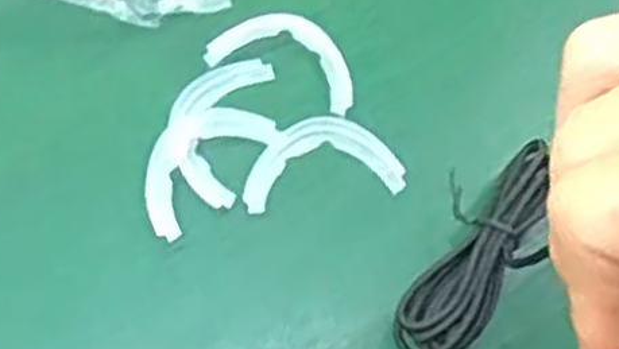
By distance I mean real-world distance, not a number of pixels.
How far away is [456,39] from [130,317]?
0.177 metres

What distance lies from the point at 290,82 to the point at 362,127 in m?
0.035

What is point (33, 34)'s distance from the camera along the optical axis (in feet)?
1.385

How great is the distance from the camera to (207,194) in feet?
1.301

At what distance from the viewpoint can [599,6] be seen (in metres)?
0.425

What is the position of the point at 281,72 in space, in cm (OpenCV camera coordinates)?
(-1.2, -4.3, 41.4)

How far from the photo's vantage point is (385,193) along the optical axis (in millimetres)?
403

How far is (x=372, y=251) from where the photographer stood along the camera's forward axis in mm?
397

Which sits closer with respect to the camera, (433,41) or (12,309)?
(12,309)

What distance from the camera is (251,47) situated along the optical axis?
41.6 centimetres

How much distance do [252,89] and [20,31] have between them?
0.104 metres

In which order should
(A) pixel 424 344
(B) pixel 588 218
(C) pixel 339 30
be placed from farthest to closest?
(C) pixel 339 30 → (A) pixel 424 344 → (B) pixel 588 218

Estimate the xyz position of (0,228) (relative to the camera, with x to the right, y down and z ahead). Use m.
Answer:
(-0.122, 0.021, 0.391)

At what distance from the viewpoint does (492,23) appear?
0.425 meters

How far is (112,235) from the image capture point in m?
0.390

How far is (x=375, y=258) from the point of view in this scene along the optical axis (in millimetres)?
396

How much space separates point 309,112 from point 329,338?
9.2 centimetres

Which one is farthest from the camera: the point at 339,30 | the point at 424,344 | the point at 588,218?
the point at 339,30

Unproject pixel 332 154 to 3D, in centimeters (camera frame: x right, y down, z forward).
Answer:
(0.9, -0.8, 40.6)

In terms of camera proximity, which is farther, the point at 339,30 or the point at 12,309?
the point at 339,30

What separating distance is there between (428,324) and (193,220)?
4.09 inches

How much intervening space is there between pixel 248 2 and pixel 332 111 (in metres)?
0.061

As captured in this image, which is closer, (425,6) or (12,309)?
(12,309)
